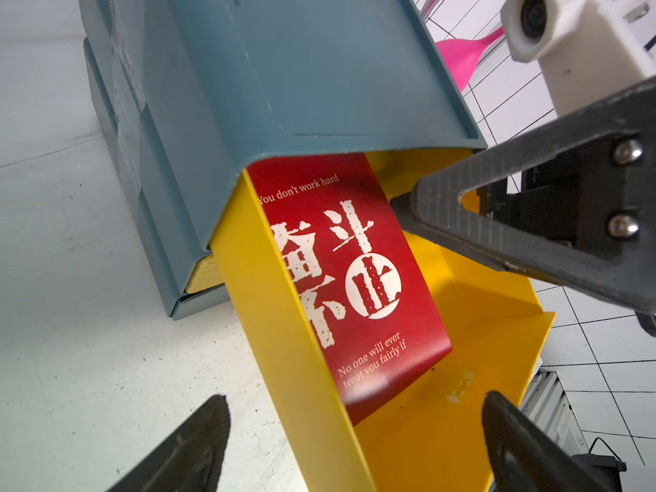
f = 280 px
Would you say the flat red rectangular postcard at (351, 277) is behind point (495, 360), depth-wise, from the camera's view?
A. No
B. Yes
A.
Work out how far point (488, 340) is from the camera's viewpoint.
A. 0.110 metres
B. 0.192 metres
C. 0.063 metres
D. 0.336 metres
B.
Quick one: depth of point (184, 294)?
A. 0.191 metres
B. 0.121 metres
A.
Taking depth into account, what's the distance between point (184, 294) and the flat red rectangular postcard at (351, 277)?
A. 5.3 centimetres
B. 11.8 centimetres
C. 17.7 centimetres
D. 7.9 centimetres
B.
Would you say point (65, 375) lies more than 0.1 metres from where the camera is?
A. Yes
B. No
A.
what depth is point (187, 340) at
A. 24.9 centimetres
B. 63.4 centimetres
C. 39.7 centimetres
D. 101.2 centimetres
A.
